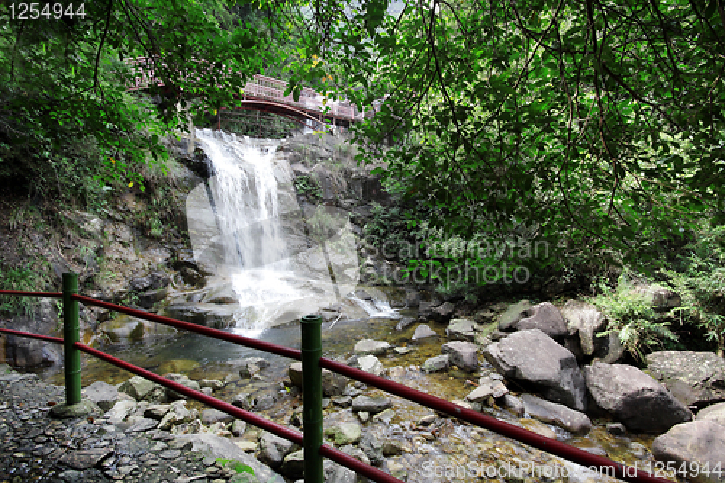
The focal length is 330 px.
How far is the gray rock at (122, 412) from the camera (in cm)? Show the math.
Opposite edges: (108, 420), (134, 400)
Real size ≈ 38.1 cm
Size in pixels = √((134 − 108)² + (420 − 400)²) = 33 px
Depth = focal length × real size ÷ size in pixels = 330 × 38.1 ÷ 33 = 381.0 cm
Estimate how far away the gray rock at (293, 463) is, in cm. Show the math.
Opposite edges: (295, 450), (295, 479)
Real size ≈ 26.6 cm
Size in pixels = 479 − 450 = 29 px
Depth = focal length × real size ÷ size in pixels = 330 × 26.6 ÷ 29 = 302.7 cm
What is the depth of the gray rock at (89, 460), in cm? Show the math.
Opposite edges: (59, 460), (112, 453)
Real size ≈ 31.1 cm
Size in pixels = √((112 − 59)² + (460 − 453)²) = 53 px
Depth = focal length × real size ÷ size in pixels = 330 × 31.1 ÷ 53 = 193.6 cm
